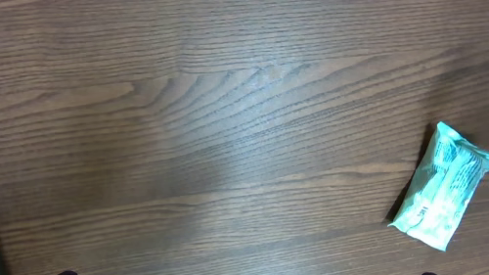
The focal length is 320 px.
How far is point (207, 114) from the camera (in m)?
0.334
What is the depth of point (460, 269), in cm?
41.2
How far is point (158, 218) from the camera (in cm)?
34.4
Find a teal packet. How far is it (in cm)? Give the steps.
Pixel: (454, 165)
Endpoints: (419, 239), (468, 142)
Size in the image = sqrt((468 - 419)^2 + (239 - 142)^2) = 109 px
Real size ≈ 12.5 cm
Depth = focal length * real size / size in the image = 320 * 12.5 / 109 = 36.7 cm
